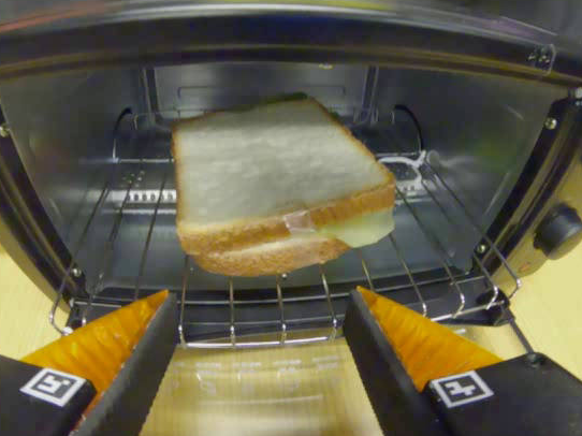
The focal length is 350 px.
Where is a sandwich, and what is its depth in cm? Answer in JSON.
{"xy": [285, 187], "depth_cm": 15.8}
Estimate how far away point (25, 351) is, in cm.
16.2
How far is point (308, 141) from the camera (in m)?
0.189
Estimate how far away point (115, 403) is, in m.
0.070
